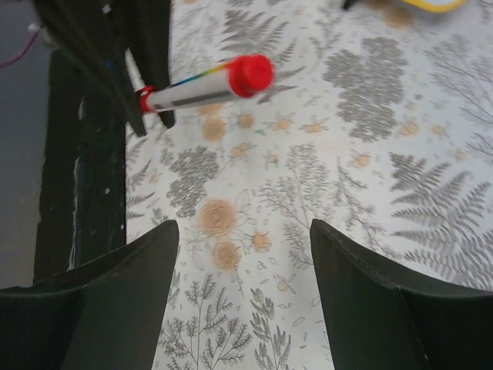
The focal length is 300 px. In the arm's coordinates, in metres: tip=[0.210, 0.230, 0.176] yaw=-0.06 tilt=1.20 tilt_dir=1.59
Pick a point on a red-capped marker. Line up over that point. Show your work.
Red-capped marker: at (202, 89)
Where the gripper would land: (278, 259)
Offset right in the image ~ 0.002 m
Offset up in the image ~ 0.027 m
Image right, in the arm's axes = (cos(yaw), sin(yaw)) = (cos(-0.06), sin(-0.06)) = (0.998, -0.060)
Image up, in the arm's axes = (-sin(yaw), cos(yaw)) = (0.060, 0.998)
Move = offset right * image right + offset up * image up = 0.002 * (0.998, -0.060) + 0.027 * (0.060, 0.998) = (0.004, 0.027) m
Target = tip + move = (0.210, 0.230) + (0.004, 0.027) = (0.214, 0.257) m
Distance to move = sqrt(0.004**2 + 0.027**2) = 0.027 m
Lined up before the move (within 0.02 m)? 0.027 >= 0.02, so no
